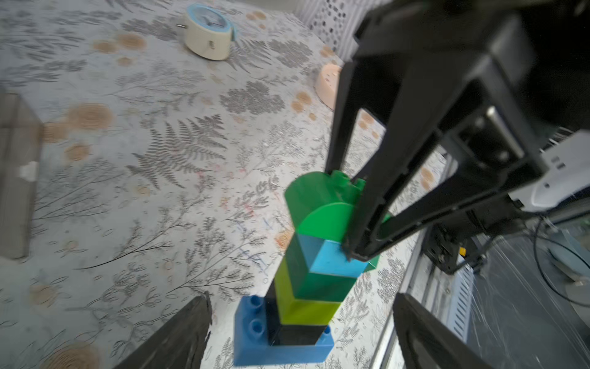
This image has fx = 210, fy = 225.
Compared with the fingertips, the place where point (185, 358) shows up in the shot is lower.
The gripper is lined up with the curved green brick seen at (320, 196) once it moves 1.0 centimeters right and 4.3 centimeters up.
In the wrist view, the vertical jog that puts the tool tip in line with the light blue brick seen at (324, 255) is 1.6 centimeters up.
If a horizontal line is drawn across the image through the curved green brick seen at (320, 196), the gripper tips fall below it.
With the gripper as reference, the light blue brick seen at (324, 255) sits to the right.
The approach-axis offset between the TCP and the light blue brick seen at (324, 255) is 1.1 centimeters.
